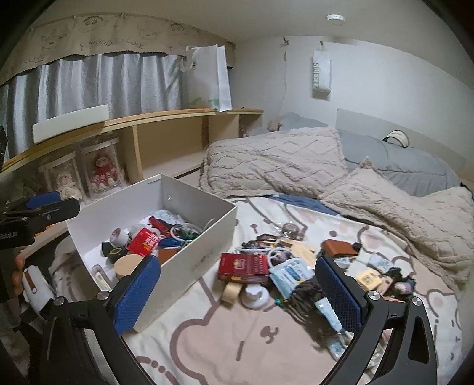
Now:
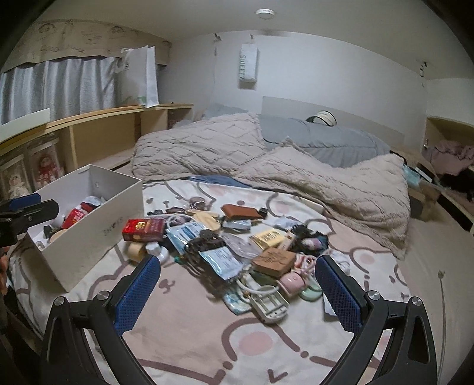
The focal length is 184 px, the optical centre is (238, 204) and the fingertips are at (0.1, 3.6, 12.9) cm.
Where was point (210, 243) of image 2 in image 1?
[323, 291]
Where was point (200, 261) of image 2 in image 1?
[311, 309]
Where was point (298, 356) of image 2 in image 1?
out of view
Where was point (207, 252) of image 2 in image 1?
[321, 301]
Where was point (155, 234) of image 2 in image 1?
[259, 277]
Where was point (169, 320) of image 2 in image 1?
[274, 373]
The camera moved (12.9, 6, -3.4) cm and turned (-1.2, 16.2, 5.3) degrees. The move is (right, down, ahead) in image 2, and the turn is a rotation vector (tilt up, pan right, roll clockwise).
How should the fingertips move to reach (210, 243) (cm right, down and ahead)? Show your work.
Same point in image 1: (323, 291)
Lens distortion: too large to triangulate
Depth: about 32.7 cm
Right of the camera: about -5.1 cm
Down from the camera: about 7.3 cm
From the fingertips = (right, down, depth) - fingertips = (-5.1, 7.3, 32.7) - (0.1, 3.6, 12.9) = (-5.2, 3.7, 19.8) cm
Is that point where the fingertips would close? no
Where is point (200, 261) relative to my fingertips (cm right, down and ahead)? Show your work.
Same point in image 1: (311, 309)
Lens distortion: too large to triangulate
Depth: about 31.4 cm
Right of the camera: about -6.8 cm
Down from the camera: about 10.3 cm
From the fingertips = (right, down, depth) - fingertips = (-6.8, 10.3, 31.4) - (0.1, 3.6, 12.9) = (-6.9, 6.7, 18.5) cm
Is that point where the fingertips would close? no
